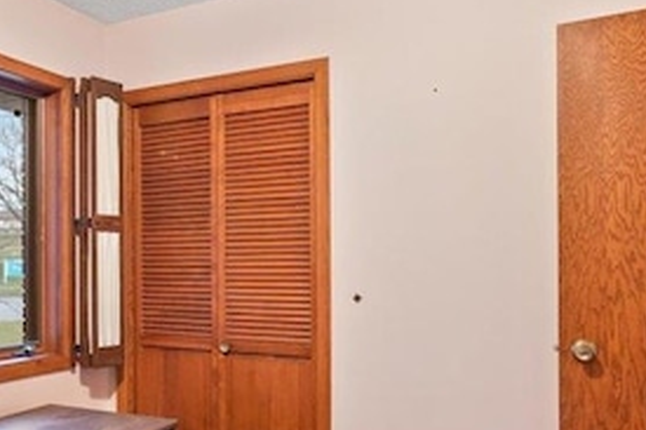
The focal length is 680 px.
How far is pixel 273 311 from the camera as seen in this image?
2887mm

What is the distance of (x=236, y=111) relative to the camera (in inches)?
118

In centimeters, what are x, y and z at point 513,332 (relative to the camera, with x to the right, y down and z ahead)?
(63, 42, 251)

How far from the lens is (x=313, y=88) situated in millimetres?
2858

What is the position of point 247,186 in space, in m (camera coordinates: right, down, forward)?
(-0.34, -0.12, 2.96)

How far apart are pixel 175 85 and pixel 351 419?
1645 millimetres

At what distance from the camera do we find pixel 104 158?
2.92 metres

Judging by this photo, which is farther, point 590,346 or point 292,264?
point 292,264

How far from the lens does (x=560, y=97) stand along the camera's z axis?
2.40 metres

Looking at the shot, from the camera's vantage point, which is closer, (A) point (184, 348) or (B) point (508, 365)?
(B) point (508, 365)

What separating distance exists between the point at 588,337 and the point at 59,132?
2.17 m

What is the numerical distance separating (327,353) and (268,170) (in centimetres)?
81

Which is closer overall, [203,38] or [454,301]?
[454,301]

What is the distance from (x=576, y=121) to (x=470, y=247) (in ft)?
1.74

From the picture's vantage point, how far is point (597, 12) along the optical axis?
100 inches

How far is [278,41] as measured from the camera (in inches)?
116

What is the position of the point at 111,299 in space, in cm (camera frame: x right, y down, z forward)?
(-95, 38, 290)

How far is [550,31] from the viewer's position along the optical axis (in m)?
2.57

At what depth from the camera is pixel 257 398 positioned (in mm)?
2886

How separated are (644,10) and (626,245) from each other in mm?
716

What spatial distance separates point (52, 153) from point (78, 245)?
418 mm
